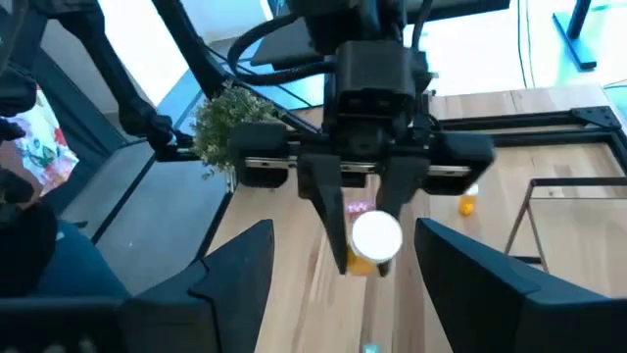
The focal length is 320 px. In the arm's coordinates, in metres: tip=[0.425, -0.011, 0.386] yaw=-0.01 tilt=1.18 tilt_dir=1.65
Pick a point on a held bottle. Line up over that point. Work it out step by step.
Held bottle: at (372, 244)
Going straight down, the gripper lands: below the image
Error right in the image ≈ 0.005 m
Error up in the image ≈ 0.024 m
Image right, in the arm's axes = (cos(yaw), sin(yaw)) = (cos(-0.01), sin(-0.01)) = (1.000, -0.010)
Image up, in the arm's axes = (-sin(yaw), cos(yaw)) = (0.010, 1.000)
Move = error right × image right + error up × image up = 0.005 × (1.000, -0.010) + 0.024 × (0.010, 1.000) = (0.005, 0.024) m
Goal = tip + move = (0.425, -0.011) + (0.005, 0.024) = (0.430, 0.013) m
Length of the move = √(0.005² + 0.024²) = 0.025 m
Lined up before the move (within 0.02 m)? 0.025 ≥ 0.02, so no
